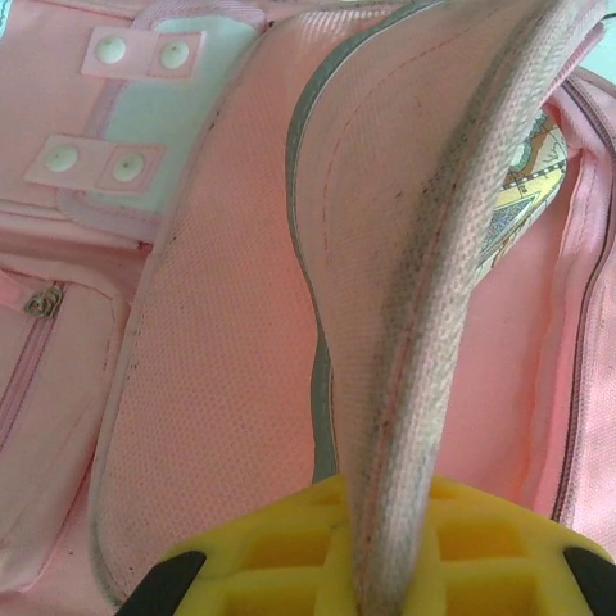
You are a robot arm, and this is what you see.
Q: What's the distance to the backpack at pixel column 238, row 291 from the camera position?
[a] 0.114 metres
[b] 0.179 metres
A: b
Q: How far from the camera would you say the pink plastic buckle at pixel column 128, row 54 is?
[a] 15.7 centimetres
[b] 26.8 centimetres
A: b
